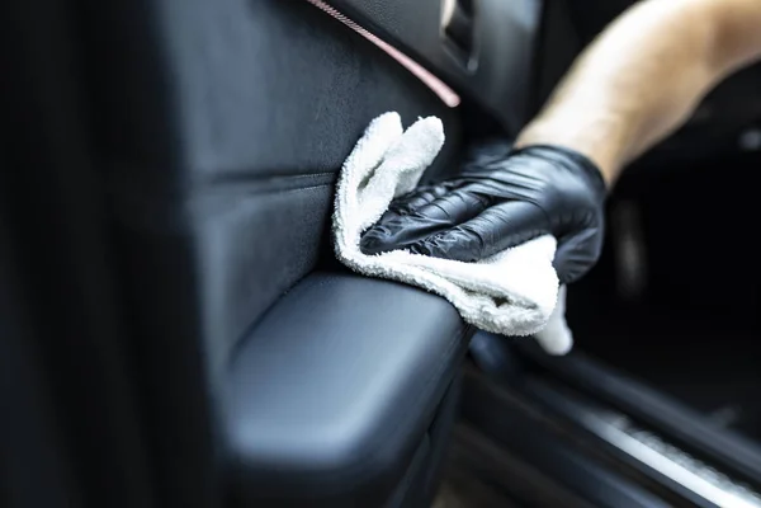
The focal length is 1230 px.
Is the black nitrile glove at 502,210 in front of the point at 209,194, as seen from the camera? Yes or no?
no

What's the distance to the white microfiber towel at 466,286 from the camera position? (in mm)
821 mm

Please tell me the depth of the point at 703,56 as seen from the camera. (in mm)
1113 mm

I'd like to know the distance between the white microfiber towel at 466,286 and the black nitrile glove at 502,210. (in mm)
81 mm

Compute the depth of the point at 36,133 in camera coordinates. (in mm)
651 mm

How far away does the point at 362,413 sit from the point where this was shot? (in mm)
718 mm

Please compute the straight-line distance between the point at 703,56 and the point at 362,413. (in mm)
566 mm

